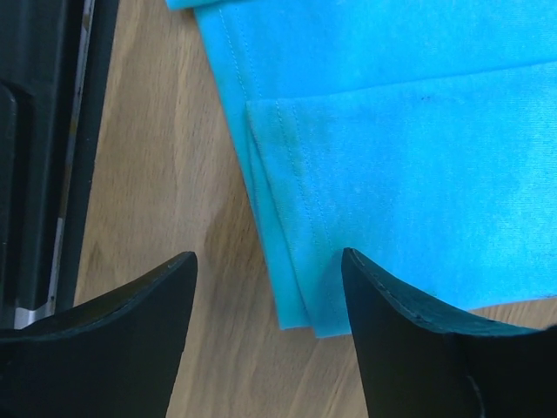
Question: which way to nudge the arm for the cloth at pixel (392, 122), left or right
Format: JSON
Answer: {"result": "right"}

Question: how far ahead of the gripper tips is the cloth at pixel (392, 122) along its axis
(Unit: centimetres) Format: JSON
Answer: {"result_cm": 4}

